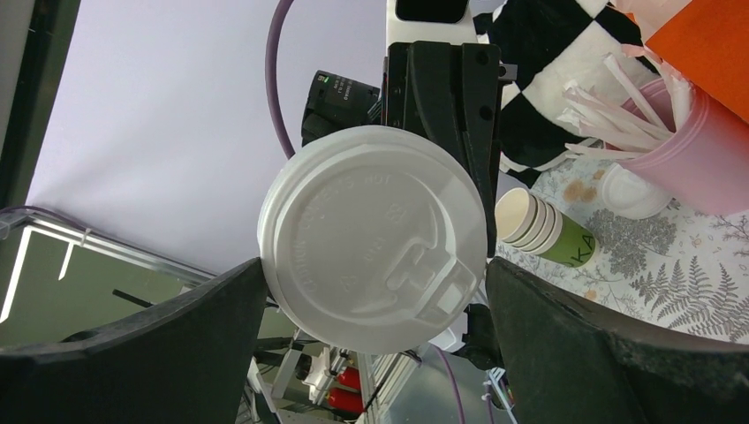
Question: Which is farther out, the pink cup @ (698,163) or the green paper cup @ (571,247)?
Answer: the green paper cup

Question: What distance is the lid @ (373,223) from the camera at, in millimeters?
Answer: about 140mm

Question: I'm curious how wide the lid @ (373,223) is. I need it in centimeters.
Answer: about 8.5cm

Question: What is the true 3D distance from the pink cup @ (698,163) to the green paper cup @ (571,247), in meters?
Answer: about 0.210m

